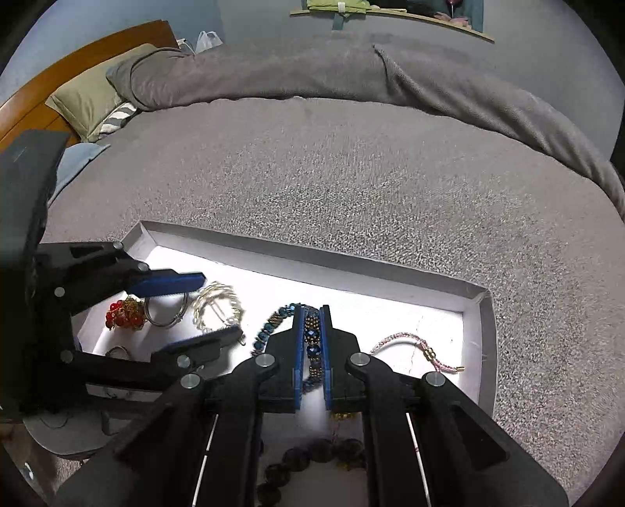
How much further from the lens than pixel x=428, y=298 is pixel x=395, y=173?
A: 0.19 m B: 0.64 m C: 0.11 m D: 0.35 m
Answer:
C: 0.11 m
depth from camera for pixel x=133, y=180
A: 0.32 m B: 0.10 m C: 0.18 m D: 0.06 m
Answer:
A: 0.32 m
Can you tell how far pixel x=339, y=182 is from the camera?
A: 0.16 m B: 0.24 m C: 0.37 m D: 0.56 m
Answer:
B: 0.24 m
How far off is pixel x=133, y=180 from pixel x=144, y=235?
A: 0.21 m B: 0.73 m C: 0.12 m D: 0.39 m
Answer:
A: 0.21 m
